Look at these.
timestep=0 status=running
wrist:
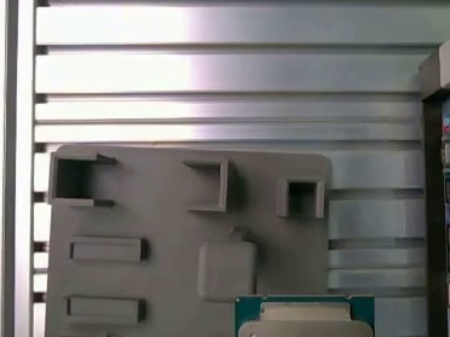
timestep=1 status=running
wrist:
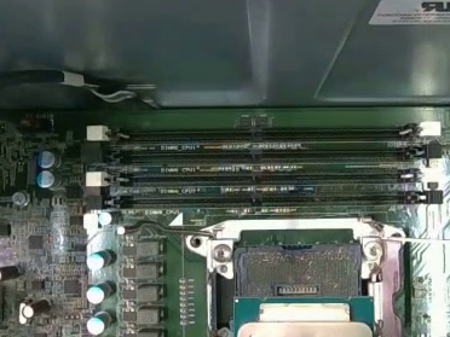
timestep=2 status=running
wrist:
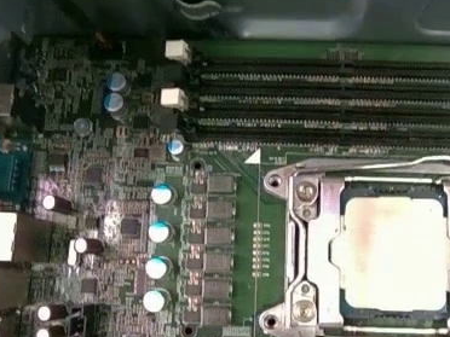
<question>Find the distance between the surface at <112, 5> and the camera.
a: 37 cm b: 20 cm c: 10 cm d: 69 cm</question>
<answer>b</answer>
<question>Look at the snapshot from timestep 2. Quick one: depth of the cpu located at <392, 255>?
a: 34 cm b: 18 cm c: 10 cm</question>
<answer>b</answer>
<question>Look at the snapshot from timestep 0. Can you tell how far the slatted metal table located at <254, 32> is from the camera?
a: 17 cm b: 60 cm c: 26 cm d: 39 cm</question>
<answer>d</answer>
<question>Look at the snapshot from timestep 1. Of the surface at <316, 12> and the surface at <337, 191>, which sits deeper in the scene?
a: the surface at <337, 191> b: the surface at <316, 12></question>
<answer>a</answer>
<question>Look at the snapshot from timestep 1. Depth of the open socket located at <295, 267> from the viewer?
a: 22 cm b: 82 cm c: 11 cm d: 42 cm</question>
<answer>a</answer>
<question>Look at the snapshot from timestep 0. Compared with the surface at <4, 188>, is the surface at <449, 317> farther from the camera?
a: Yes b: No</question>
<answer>b</answer>
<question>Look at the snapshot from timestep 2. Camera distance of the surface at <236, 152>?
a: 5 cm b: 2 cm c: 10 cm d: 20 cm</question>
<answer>d</answer>
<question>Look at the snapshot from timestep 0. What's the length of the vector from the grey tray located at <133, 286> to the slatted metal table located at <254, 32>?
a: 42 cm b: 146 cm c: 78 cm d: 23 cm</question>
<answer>d</answer>
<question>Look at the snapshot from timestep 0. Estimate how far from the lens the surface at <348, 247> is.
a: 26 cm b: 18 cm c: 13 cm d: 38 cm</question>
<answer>d</answer>
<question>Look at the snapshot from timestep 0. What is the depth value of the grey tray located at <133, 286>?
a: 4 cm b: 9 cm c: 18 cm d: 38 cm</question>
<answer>d</answer>
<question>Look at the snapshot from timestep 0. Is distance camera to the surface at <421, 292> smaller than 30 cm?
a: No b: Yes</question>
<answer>a</answer>
